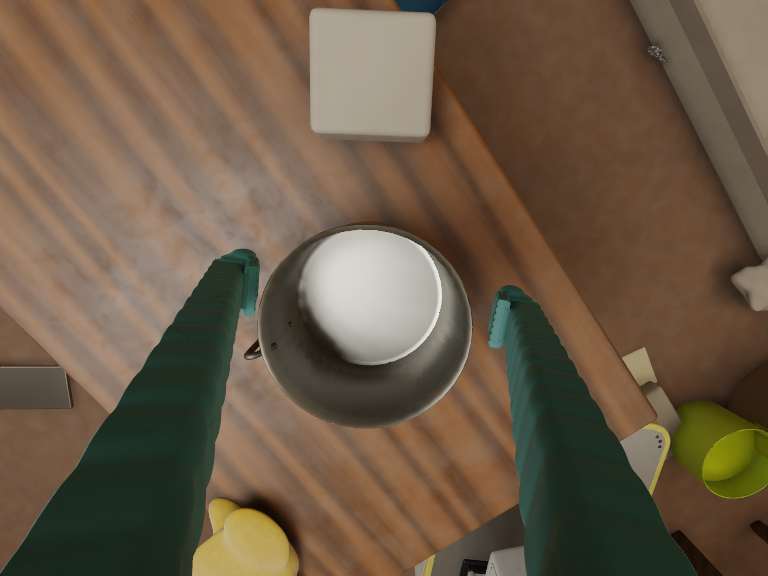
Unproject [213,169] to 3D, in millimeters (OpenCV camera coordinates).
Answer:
(-190, -132, 403)

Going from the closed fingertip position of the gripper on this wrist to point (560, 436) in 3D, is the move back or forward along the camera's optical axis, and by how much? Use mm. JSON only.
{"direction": "back", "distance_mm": 203}

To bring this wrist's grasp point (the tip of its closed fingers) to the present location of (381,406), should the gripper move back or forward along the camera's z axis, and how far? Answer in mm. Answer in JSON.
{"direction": "forward", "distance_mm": 53}

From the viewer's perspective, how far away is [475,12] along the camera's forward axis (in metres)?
0.902

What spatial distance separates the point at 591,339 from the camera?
455 millimetres

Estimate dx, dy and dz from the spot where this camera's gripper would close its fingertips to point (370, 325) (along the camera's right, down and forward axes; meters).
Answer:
(-0.010, 0.040, 0.138)

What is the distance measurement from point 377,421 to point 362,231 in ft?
0.677

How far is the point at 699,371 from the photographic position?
112.5 centimetres

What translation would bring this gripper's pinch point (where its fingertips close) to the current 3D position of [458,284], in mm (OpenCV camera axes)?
(69, -9, 2)

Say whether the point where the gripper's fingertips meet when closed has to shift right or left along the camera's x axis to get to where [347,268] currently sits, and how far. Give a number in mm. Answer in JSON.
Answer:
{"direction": "left", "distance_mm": 37}

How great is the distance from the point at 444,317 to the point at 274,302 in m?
0.186

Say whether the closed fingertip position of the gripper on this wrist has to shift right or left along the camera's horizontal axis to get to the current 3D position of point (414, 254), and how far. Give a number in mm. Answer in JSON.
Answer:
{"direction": "right", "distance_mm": 42}

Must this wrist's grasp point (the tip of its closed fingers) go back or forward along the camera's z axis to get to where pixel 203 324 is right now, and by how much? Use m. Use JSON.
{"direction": "back", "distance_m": 0.159}

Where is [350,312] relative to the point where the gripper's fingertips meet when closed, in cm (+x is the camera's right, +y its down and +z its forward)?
(-3.5, 2.4, 13.4)

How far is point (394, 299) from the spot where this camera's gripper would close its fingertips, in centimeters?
13.3

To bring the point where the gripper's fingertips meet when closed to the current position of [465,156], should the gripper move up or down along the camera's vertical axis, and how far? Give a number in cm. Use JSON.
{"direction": "up", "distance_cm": 15.3}

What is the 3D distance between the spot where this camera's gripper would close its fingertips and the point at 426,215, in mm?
156

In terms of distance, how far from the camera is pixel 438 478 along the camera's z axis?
1.624 ft

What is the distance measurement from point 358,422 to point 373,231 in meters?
0.207

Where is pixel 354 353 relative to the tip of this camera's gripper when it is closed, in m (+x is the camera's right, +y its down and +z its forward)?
(-0.031, 0.076, 0.145)
